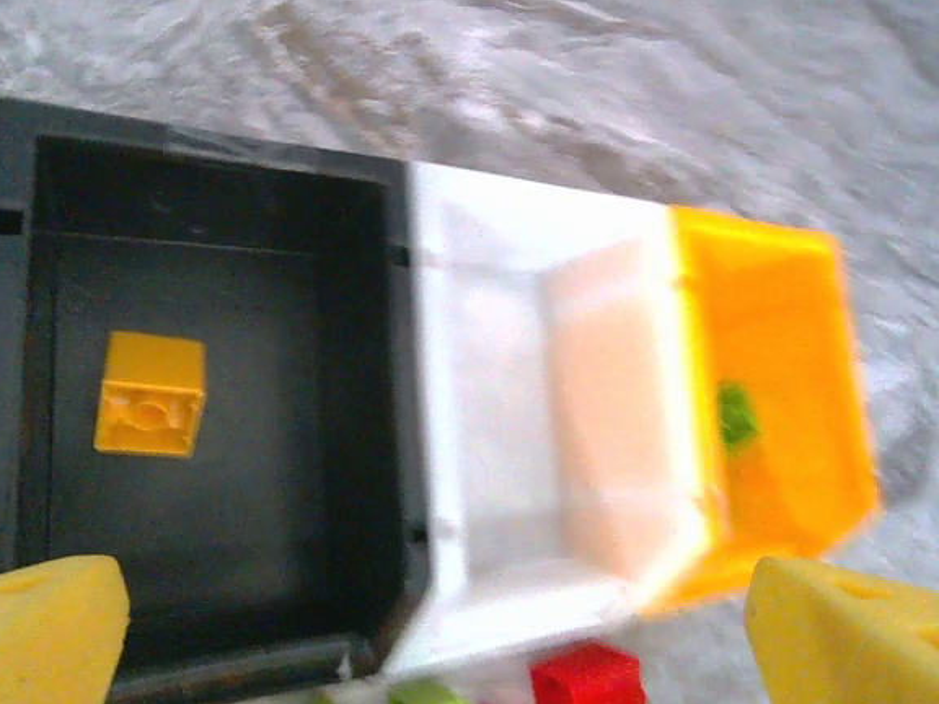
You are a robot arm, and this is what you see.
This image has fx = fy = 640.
> which is closer to the gripper fingertips, the white bin at (491, 336) or the black bin at (224, 175)?
the black bin
> Is the claw currently positioned right of the green brick at (736, 416)? Write 1 for yes and 0 for no.
0
> To reach the orange-yellow bin at (776, 287), does the black bin at (224, 175) need to go left or right, judging by the image?
right
> To head to the green brick at (736, 416), should the black bin at (224, 175) move down or up in the image?
down
> If the robot picked up the orange-yellow bin at (776, 287) and carried it to the black bin at (224, 175), would that object end up farther from the camera or closer to it than where it started?
closer
> If the green brick at (736, 416) stays put, does the black bin at (224, 175) need a nudge closer to the camera or farther from the camera to meet it?
farther
> Ignoring horizontal offset, is the green brick at (736, 416) down or up from the orange-yellow bin at (776, 287) in the frame?
down
